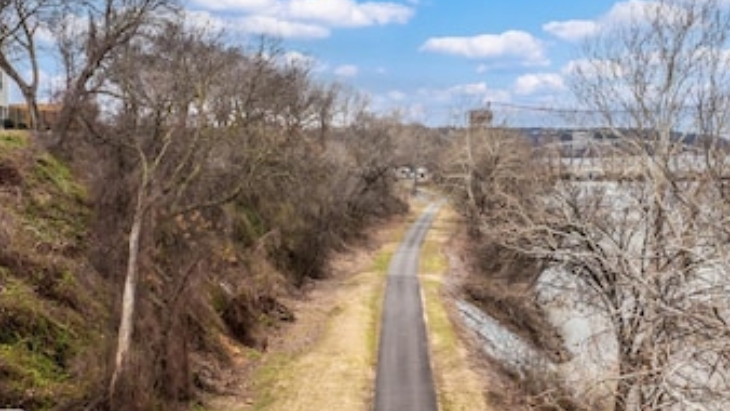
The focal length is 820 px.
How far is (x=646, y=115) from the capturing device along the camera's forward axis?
1773cm

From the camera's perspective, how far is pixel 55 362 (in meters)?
21.8

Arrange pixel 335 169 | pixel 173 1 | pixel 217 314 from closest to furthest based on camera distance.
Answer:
pixel 217 314 → pixel 173 1 → pixel 335 169

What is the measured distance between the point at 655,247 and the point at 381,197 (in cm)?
6007

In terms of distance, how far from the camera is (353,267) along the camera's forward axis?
53867 mm

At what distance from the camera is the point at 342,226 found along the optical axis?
6114 cm

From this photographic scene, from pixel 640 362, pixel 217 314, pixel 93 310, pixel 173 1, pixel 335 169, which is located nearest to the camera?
pixel 640 362

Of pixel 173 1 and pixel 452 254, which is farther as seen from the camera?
pixel 452 254

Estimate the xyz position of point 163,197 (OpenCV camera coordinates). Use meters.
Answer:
(-6.73, -0.25, 27.63)

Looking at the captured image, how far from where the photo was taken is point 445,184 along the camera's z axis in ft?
214

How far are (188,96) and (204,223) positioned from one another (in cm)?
1348

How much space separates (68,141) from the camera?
3829cm

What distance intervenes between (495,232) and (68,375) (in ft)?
41.1

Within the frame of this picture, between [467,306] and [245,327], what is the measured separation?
44.4ft

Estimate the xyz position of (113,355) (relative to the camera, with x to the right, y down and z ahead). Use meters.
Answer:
(-6.52, 3.90, 21.52)

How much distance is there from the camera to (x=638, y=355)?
16.9 m

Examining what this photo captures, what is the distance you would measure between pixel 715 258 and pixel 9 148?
3013 centimetres

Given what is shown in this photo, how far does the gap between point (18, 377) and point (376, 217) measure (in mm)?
57452

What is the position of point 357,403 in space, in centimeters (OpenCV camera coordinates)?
(-23, 629, 2623)

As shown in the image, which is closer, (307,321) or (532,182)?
(532,182)

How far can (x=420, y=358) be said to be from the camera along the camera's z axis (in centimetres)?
3128

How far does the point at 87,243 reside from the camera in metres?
30.1

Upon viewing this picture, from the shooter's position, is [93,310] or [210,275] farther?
[210,275]
